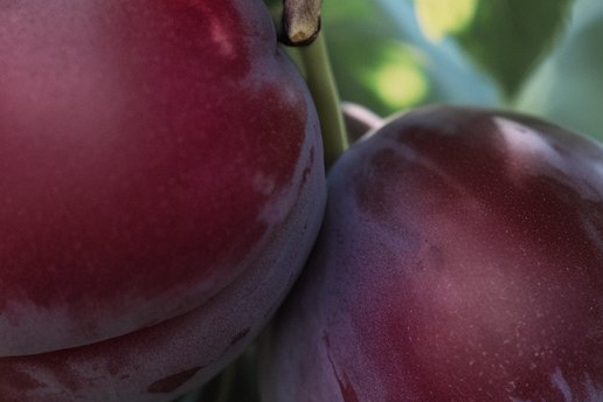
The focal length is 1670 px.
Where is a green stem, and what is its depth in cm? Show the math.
Location: (325, 97)
Endpoints: (312, 40), (337, 159)
Apparent size = sqrt((337 - 312)^2 + (159 - 40)^2) = 122 px
Actual size: about 1.4 cm
Depth = focal length * actual size / apparent size = 1670 * 1.4 / 122 = 19.2 cm
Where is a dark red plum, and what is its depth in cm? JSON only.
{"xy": [49, 173], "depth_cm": 15.1}
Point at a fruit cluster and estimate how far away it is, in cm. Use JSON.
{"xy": [209, 228], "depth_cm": 15.6}
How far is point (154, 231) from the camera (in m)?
0.154
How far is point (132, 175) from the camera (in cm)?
15.2
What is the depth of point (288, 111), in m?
0.162
